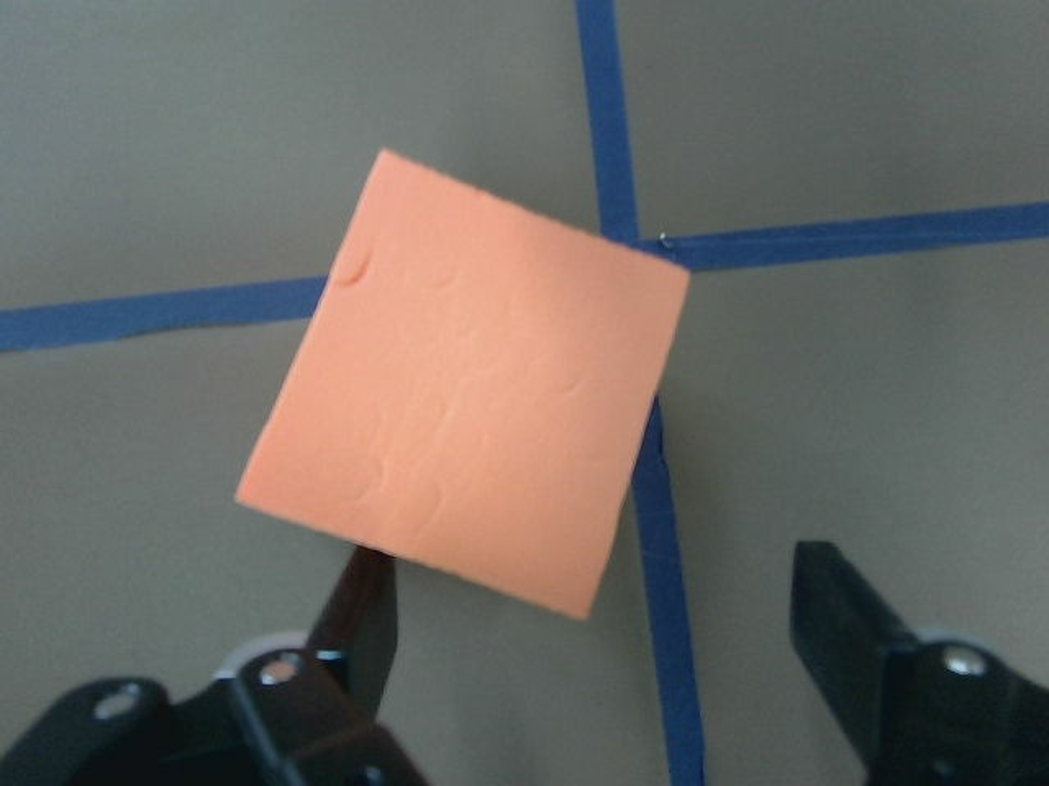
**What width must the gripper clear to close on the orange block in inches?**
It measures about 2.4 inches.

